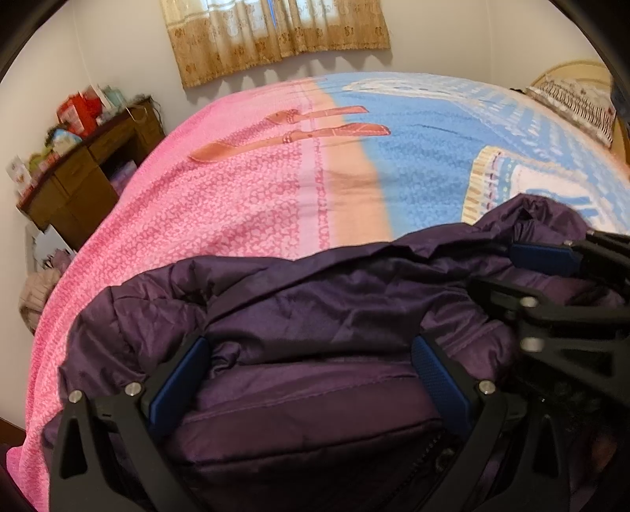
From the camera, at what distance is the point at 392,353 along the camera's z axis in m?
0.11

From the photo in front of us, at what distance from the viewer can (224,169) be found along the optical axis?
10.00 inches

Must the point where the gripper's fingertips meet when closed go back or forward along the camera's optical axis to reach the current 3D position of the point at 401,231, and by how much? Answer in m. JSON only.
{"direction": "forward", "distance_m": 0.031}

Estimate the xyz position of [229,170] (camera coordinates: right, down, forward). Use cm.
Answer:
(-9.0, -11.1, 25.2)

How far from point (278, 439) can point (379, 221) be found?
154 mm

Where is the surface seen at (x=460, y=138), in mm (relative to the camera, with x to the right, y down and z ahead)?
(205, -172, 242)

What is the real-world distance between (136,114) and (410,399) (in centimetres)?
189.5

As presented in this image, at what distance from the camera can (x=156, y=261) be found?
175 mm

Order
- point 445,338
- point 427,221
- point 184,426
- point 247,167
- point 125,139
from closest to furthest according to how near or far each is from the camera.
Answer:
1. point 184,426
2. point 445,338
3. point 427,221
4. point 247,167
5. point 125,139

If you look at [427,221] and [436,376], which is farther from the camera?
[427,221]

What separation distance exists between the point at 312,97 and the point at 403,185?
1.332ft

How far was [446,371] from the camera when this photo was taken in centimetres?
7.3

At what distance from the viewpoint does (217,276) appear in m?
0.14

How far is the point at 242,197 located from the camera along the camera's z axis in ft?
0.70

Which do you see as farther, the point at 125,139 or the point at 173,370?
the point at 125,139

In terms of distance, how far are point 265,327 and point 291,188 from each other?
14.0cm

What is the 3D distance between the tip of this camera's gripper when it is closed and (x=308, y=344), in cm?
2.1

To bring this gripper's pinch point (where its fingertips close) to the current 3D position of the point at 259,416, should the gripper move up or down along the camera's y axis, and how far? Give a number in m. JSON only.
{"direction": "down", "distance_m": 0.023}

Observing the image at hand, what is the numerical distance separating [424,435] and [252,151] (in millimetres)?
320

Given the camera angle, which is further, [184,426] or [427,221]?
[427,221]

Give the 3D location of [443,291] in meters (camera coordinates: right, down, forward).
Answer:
(0.077, 0.014, 0.120)

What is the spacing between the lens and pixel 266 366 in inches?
4.24

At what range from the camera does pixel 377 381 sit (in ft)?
0.31

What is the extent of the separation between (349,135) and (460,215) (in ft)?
0.59

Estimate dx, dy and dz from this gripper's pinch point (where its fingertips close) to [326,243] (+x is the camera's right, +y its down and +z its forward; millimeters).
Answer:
(13, -50, 35)

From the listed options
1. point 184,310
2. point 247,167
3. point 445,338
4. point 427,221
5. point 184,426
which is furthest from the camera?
point 247,167

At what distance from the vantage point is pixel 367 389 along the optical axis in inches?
3.52
